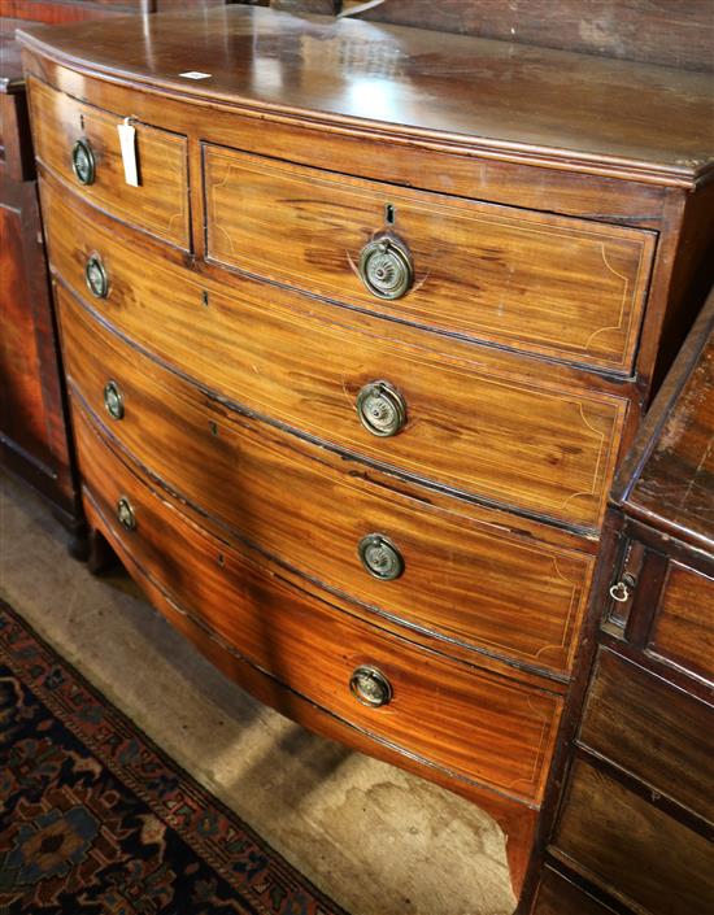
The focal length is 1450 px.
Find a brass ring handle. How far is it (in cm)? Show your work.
Location: (386, 268)
Opposite edges: (375, 239), (397, 297)
Span in pixels = √((397 - 375)² + (297 - 239)²) = 62 px
Physical span ≈ 6.8 cm
Distance from the camera = focal length × physical span / span in pixels = 1450 × 6.8 / 62 = 159.0 cm
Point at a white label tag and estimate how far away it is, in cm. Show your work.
Location: (129, 152)
Opposite edges: (125, 118), (133, 186)
Span in pixels = √((133 - 125)² + (186 - 118)²) = 68 px
Physical span ≈ 8.5 cm
Distance from the camera = focal length × physical span / span in pixels = 1450 × 8.5 / 68 = 181.2 cm
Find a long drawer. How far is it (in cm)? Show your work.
Location: (355, 365)
Opposite edges: (53, 256), (609, 479)
Span in pixels = √((609 - 53)² + (479 - 256)²) = 599 px
Physical span ≈ 68.9 cm
Distance from the camera = focal length × physical span / span in pixels = 1450 × 68.9 / 599 = 166.8 cm
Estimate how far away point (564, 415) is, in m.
1.54
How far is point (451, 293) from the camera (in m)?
1.55
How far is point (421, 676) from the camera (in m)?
1.82
